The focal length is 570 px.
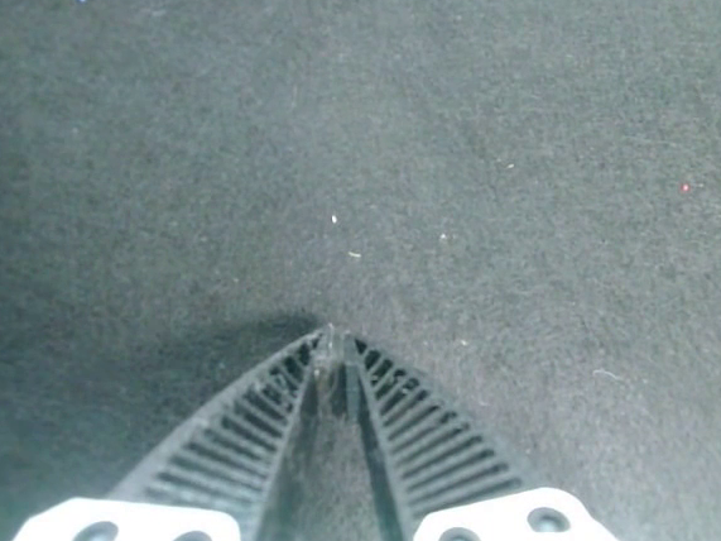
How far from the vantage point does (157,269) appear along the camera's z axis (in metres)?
0.15

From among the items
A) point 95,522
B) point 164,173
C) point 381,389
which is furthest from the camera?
point 164,173

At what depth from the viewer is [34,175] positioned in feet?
0.50

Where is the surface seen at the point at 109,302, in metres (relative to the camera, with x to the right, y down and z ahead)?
(-0.064, 0.008, 0.149)

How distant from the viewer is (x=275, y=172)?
0.16 metres

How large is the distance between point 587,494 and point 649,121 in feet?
0.36

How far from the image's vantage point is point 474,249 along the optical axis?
16.0 cm

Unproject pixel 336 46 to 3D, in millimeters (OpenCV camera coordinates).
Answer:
(-7, -65, 166)

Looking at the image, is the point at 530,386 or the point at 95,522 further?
the point at 530,386

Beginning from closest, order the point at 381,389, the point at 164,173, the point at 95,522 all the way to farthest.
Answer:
the point at 95,522 < the point at 381,389 < the point at 164,173

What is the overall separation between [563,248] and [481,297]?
29mm

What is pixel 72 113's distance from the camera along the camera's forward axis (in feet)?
0.51

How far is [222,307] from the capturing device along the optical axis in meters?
0.15

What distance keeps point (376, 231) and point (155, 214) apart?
0.193 feet

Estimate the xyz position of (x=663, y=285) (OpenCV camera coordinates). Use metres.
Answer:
(0.089, 0.004, 0.163)

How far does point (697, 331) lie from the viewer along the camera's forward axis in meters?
0.16

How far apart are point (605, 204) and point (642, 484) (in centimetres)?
7.9

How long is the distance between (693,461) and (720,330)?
0.126ft

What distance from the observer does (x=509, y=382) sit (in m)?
0.15

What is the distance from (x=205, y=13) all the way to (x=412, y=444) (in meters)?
0.13

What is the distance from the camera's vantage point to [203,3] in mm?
164

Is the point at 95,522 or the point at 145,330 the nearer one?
the point at 95,522

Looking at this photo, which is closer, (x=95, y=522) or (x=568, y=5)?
(x=95, y=522)
